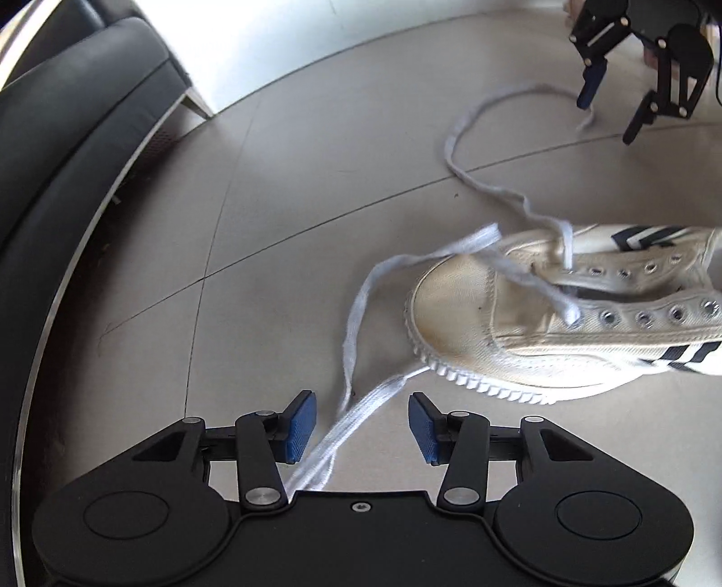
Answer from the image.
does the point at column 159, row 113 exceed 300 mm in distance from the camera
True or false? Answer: True
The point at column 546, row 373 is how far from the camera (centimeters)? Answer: 16.4
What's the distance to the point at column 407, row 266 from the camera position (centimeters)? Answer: 27.5
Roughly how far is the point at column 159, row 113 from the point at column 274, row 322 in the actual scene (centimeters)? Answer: 68.7
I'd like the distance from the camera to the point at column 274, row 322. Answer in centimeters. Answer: 31.9
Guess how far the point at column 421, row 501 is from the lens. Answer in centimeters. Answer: 6.1
